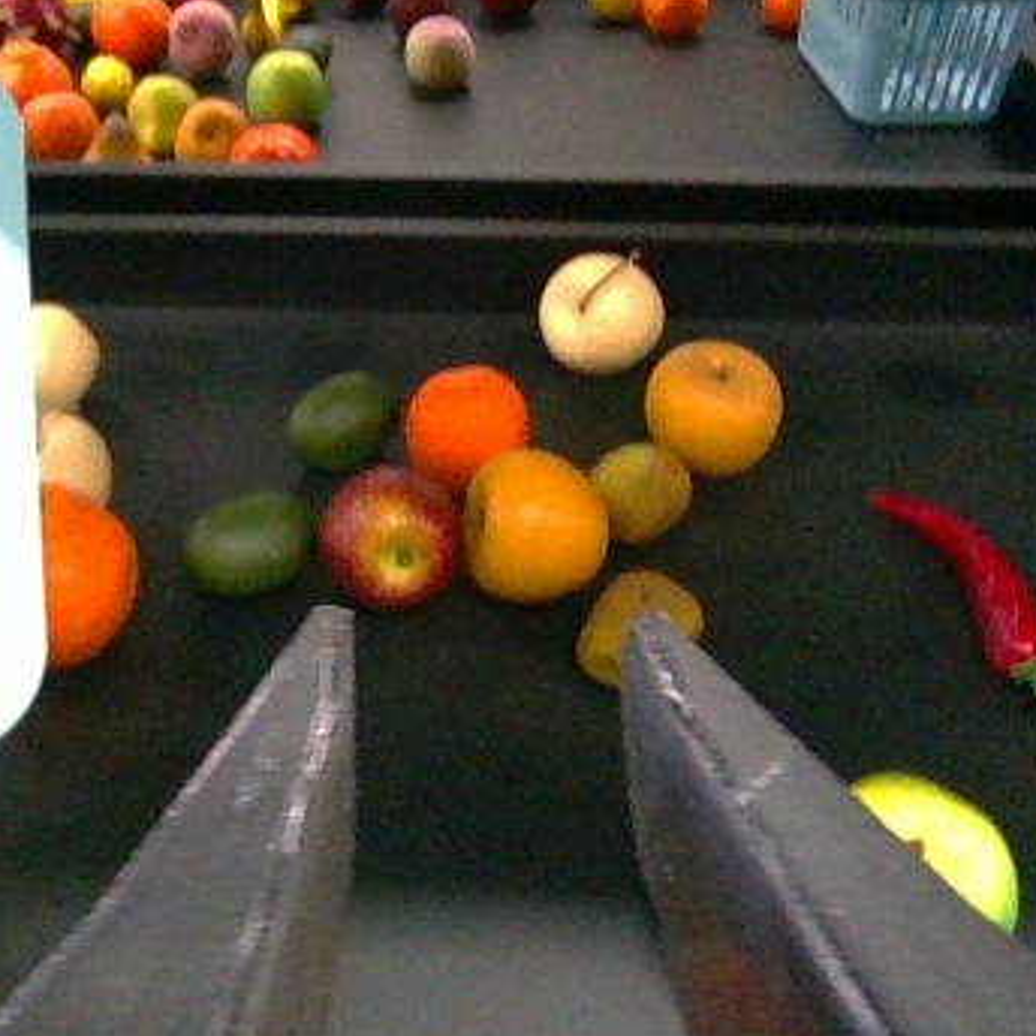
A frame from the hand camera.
> Scanning the image column by column from right to left, which do you reach first, the red chilli or the red apple at pixel (386, 537)?
The red chilli.
> If the red apple at pixel (386, 537) got shoved away from the green-yellow apple at pixel (953, 838), would it move to the right from the camera's view?
No.
> Taking min over x of the image's centre point and the red chilli, which would be picked, the object or the centre?
The centre.
> Would swinging the camera right bring the green-yellow apple at pixel (953, 838) closer to the middle of the image?
Yes.
